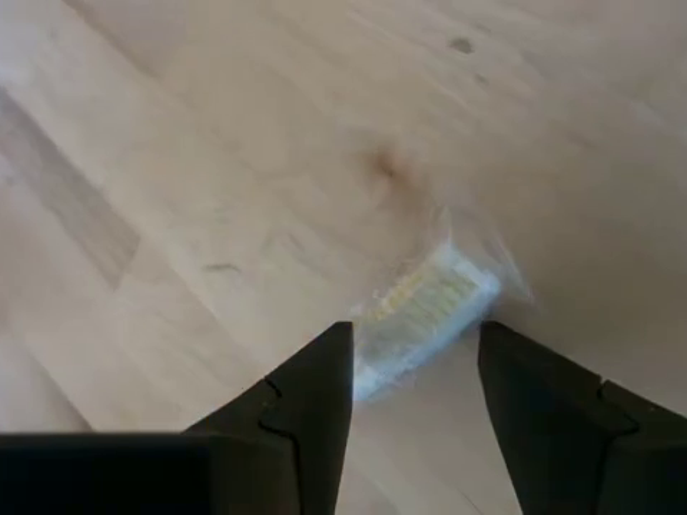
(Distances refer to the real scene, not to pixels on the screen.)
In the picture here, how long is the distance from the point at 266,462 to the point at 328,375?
0.030 m

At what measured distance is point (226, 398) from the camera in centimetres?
15.4

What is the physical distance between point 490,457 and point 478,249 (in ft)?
0.173

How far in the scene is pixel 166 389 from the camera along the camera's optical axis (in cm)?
16.8

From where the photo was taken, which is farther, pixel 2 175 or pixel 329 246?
pixel 2 175

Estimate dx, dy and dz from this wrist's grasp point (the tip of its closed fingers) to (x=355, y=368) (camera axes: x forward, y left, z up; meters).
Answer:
(0.006, 0.014, -0.008)

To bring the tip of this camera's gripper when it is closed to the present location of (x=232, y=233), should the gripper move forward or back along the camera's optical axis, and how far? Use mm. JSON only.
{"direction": "forward", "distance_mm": 26}

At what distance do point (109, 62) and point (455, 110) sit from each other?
0.108m

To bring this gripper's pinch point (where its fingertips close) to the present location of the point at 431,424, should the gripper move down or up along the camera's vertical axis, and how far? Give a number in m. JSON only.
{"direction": "down", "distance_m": 0.024}

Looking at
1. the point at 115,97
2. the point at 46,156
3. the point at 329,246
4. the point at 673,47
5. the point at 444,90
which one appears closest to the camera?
the point at 673,47

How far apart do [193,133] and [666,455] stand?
0.417 feet

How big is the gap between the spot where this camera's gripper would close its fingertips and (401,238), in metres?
0.024

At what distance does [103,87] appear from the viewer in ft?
0.476

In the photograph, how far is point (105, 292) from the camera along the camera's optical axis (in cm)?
17.2

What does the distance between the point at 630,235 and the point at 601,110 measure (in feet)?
0.079

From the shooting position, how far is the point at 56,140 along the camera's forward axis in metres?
0.163

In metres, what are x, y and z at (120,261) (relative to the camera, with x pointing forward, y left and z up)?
(0.163, 0.076, -0.001)

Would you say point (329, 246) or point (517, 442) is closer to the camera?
point (517, 442)

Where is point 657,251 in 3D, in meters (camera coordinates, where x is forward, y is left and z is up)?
(0.083, -0.059, 0.001)

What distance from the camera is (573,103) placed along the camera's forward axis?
84 millimetres

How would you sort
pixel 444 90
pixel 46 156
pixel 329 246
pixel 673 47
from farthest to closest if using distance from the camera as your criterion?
pixel 46 156
pixel 329 246
pixel 444 90
pixel 673 47

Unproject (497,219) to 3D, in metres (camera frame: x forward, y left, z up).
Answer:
(0.096, -0.033, 0.008)

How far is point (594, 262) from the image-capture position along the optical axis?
89mm

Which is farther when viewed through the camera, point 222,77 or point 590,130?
point 222,77

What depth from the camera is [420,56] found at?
95 mm

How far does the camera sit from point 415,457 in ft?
0.400
